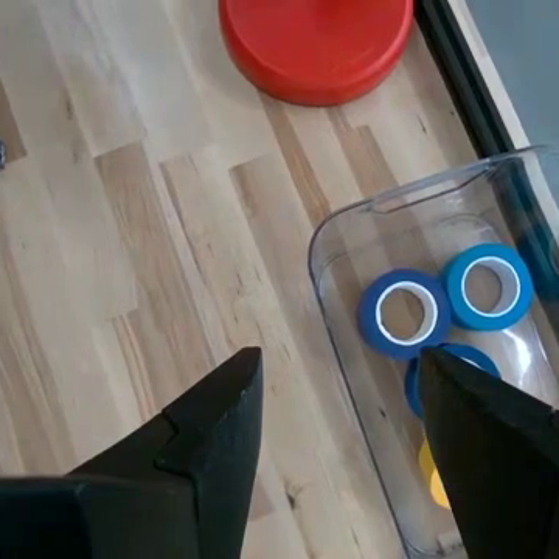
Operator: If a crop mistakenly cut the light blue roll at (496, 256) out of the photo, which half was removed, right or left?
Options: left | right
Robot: right
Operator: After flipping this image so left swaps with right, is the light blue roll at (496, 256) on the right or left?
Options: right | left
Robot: left
